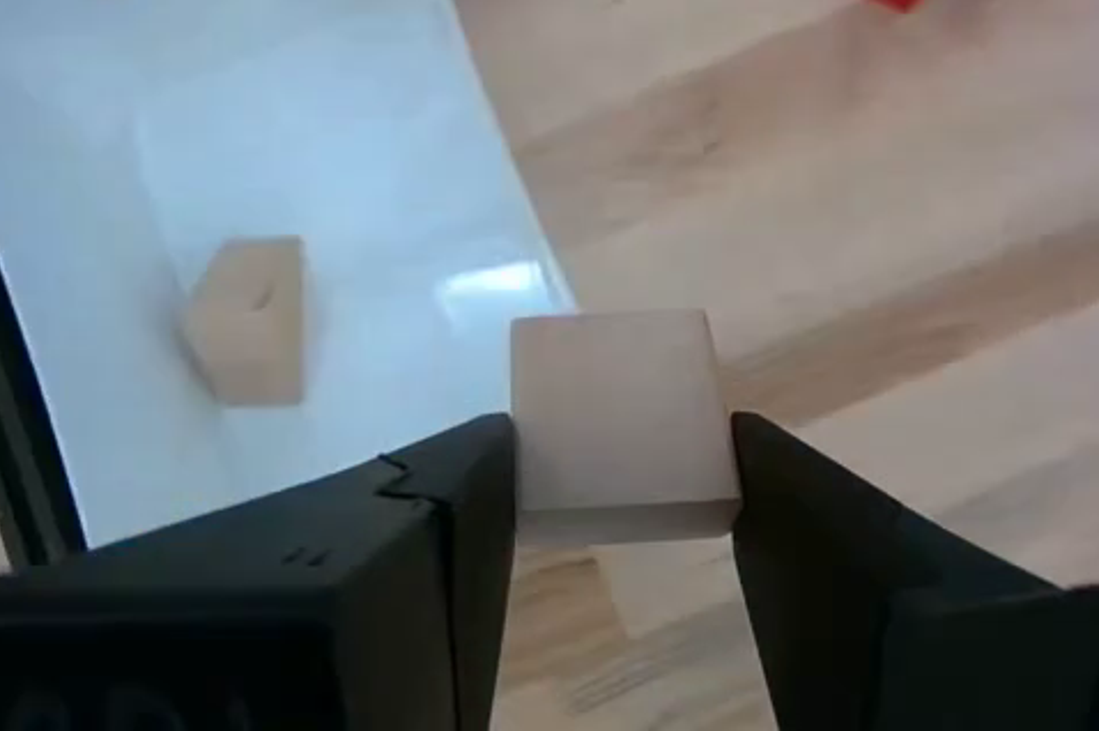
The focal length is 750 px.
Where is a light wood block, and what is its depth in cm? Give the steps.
Location: (617, 421)
Opposite edges: (617, 315), (630, 542)
Apparent size = √((630 − 617)² + (542 − 315)²) = 227 px
Actual size ≈ 3.4 cm
Depth = focal length × actual size / apparent size = 750 × 3.4 / 227 = 11.2 cm
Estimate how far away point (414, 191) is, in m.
0.269
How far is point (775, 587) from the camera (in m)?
0.083
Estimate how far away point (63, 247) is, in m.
0.209
